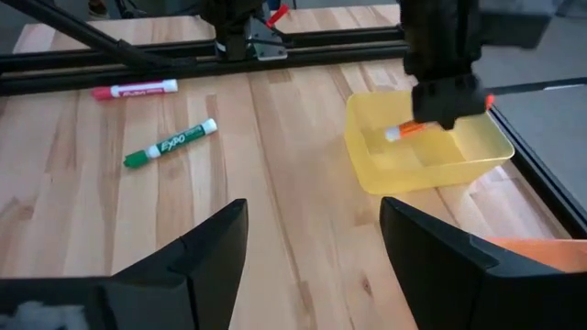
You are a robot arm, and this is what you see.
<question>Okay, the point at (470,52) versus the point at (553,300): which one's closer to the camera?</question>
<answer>point at (553,300)</answer>
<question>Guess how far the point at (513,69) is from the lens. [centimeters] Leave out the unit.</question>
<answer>201.2</answer>
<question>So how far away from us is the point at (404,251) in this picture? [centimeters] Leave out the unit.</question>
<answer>9.4</answer>
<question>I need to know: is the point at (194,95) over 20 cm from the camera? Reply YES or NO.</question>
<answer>YES</answer>
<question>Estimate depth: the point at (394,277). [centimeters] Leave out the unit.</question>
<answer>32.4</answer>
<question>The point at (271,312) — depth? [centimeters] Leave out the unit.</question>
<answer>29.6</answer>
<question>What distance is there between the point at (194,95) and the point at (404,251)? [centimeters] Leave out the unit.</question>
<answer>43.8</answer>
